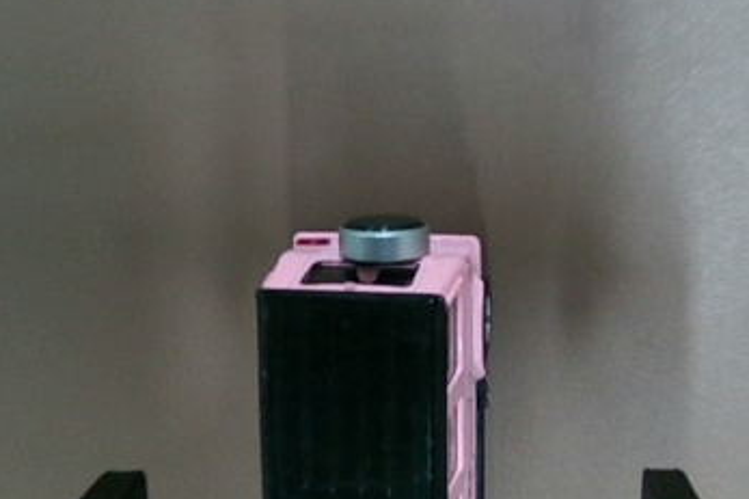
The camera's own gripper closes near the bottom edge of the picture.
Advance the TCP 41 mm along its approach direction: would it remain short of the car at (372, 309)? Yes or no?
no
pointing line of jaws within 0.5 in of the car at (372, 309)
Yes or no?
no
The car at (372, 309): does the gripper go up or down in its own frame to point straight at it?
up
